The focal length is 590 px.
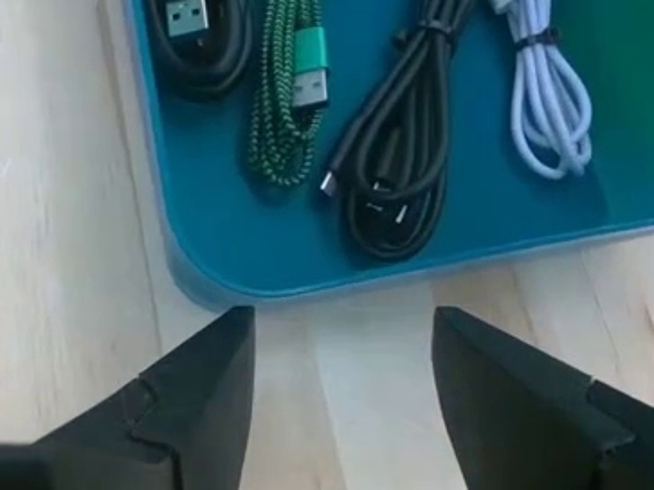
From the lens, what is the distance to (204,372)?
77mm

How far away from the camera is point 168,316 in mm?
168

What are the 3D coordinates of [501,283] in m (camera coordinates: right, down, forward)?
(0.061, 0.013, 0.210)

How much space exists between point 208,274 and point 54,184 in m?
0.08

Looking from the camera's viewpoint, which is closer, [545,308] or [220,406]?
[220,406]

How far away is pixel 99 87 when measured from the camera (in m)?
0.18

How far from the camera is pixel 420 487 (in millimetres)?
179

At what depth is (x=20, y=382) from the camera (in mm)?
150

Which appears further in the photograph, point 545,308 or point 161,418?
point 545,308

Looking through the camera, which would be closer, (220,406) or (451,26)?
(220,406)

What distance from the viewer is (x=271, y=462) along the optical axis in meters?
0.17

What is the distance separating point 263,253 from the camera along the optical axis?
181 mm

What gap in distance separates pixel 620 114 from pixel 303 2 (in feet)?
0.42

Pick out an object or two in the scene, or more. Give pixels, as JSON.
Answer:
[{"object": "coiled cables", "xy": [422, 101]}]

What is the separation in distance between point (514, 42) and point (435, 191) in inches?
3.62

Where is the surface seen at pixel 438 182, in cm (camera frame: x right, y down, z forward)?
(3.4, -1.9, 18.5)

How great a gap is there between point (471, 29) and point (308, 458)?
0.17 m

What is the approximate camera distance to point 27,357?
0.500 feet
